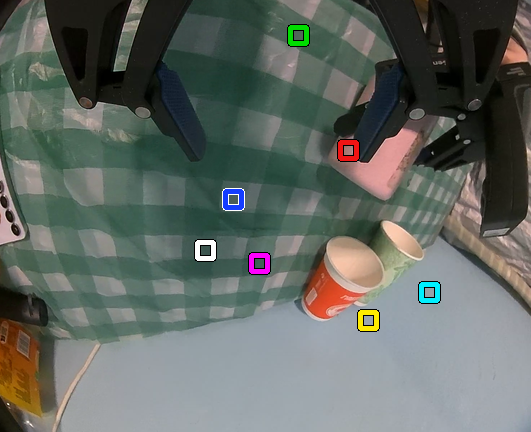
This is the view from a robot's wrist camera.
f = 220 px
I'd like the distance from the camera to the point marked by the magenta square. ~9.8 inches
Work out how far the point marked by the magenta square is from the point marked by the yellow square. ~9.0 inches
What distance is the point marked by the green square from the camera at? ~5.0 inches
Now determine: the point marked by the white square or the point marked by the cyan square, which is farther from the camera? The point marked by the cyan square
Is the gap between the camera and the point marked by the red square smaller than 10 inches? Yes
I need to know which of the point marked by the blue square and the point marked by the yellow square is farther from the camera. The point marked by the yellow square
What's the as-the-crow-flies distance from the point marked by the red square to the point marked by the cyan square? ~17.0 inches
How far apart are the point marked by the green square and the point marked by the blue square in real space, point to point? ~5.8 inches
